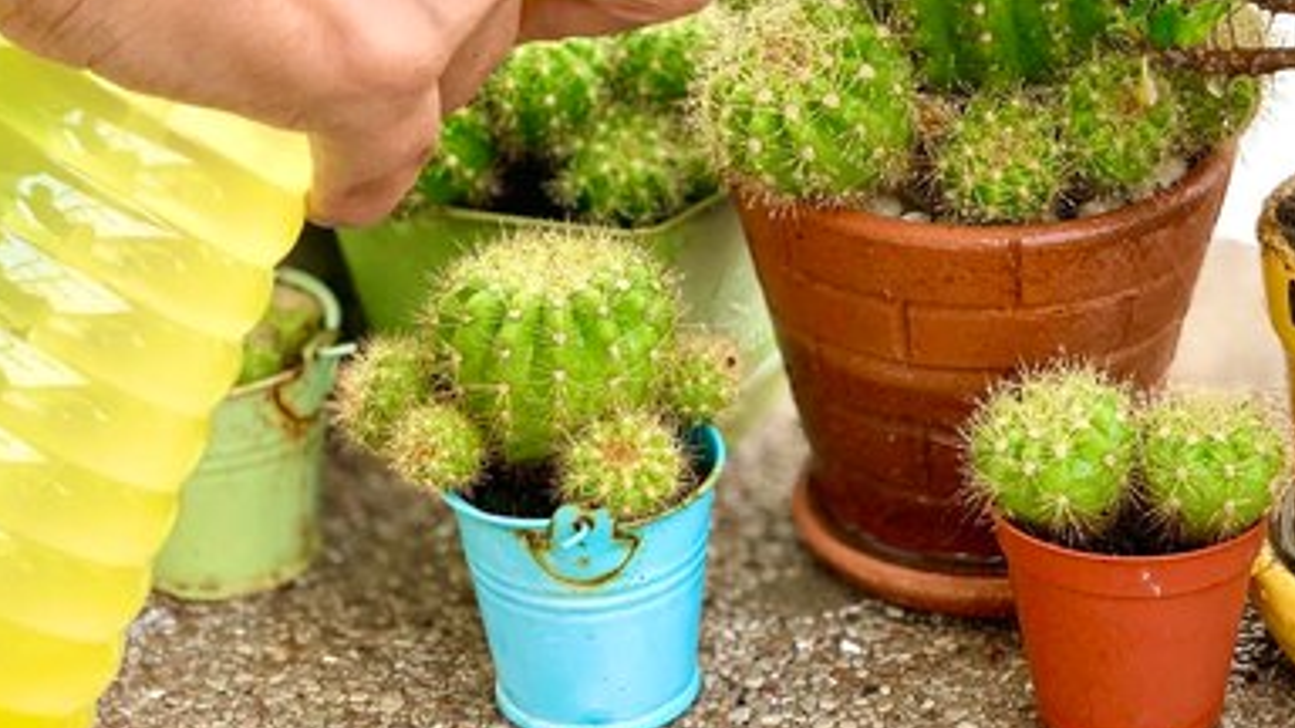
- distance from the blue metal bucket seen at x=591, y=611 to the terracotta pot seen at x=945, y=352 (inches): 3.9
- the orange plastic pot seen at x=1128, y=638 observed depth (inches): 30.6
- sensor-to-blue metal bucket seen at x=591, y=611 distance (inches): 31.6
